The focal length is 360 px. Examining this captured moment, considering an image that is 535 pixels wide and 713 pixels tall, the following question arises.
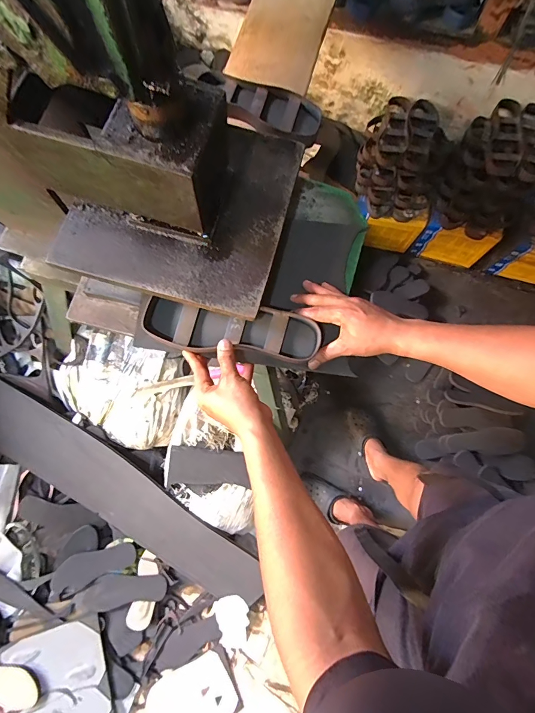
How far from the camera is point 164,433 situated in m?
1.030

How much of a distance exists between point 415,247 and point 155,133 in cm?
126.8

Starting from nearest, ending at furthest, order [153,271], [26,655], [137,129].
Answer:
[137,129]
[153,271]
[26,655]

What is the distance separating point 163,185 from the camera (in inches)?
15.89

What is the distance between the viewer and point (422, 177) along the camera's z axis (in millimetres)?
1135

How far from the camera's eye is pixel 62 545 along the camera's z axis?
1.053m

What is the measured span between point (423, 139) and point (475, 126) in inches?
5.47

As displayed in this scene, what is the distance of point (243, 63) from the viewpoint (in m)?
0.725

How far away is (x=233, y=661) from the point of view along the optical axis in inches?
42.07

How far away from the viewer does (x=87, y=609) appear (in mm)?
1037

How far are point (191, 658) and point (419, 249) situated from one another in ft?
5.261

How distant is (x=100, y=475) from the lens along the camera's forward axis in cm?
103.7

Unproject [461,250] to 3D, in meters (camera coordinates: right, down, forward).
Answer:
(0.741, -0.403, 1.359)

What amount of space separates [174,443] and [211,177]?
0.762m

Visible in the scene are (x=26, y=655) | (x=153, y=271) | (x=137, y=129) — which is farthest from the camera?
(x=26, y=655)

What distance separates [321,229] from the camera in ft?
1.948

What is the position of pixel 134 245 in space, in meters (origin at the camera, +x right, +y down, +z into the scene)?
(-0.186, -0.156, 0.499)

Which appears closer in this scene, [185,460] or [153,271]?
[153,271]

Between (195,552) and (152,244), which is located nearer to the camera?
(152,244)

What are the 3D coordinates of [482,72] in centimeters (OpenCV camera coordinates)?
(59.6, -78.6, 98.6)

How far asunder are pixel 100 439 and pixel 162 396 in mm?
240

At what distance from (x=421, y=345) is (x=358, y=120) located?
1.074 meters

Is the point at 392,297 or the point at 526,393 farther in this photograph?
the point at 392,297
